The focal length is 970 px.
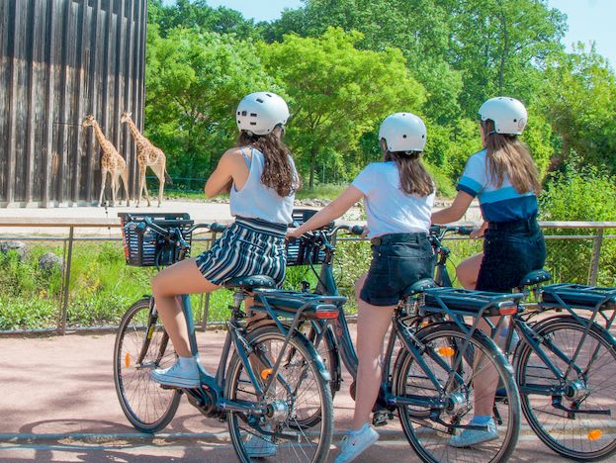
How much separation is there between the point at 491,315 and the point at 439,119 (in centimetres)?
6286

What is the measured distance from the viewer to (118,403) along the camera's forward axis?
20.6 feet

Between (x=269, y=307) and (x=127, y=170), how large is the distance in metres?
21.4

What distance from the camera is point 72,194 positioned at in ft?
79.1

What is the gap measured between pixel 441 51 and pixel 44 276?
61463 millimetres

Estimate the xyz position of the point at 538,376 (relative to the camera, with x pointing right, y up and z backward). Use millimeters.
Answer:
(1276, -804, -5480)

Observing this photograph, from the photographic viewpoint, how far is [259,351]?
190 inches

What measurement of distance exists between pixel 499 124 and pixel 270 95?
132 cm

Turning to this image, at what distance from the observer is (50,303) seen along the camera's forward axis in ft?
30.6

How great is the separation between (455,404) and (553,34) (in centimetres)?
7438

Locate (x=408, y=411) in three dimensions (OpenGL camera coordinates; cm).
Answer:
(53, -94, -513)

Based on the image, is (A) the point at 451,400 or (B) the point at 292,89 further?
(B) the point at 292,89

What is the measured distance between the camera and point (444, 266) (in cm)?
595

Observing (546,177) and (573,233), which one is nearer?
(573,233)

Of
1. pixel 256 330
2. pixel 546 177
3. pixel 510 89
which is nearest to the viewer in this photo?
pixel 256 330

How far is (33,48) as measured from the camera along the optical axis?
74.1 feet

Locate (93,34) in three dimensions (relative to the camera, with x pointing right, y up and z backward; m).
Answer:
(-5.55, 5.10, -24.84)

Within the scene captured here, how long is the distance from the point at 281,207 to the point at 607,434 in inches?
92.7

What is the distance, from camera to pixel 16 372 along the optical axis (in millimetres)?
7108

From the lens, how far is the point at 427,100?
62368 mm

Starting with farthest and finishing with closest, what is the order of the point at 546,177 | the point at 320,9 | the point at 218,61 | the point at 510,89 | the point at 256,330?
the point at 510,89, the point at 320,9, the point at 546,177, the point at 218,61, the point at 256,330

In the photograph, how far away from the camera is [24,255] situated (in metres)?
10.4
